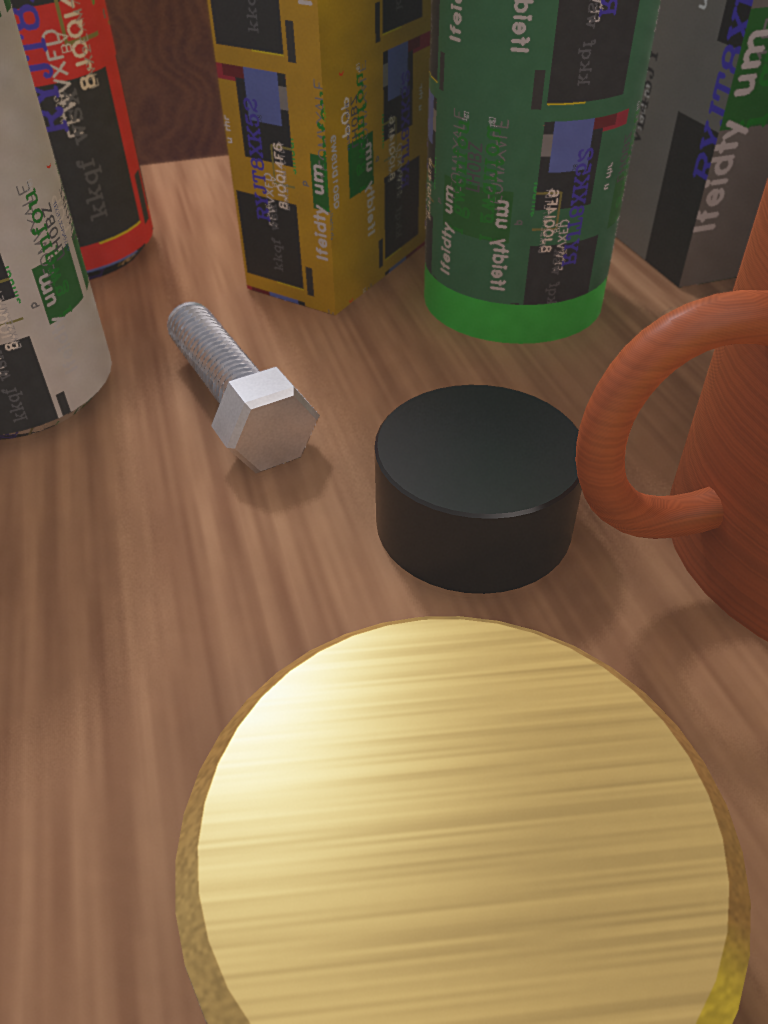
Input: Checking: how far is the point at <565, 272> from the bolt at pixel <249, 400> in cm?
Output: 11.9 centimetres
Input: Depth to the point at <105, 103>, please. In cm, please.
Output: 28.8 centimetres
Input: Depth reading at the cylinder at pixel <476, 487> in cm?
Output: 18.7 centimetres
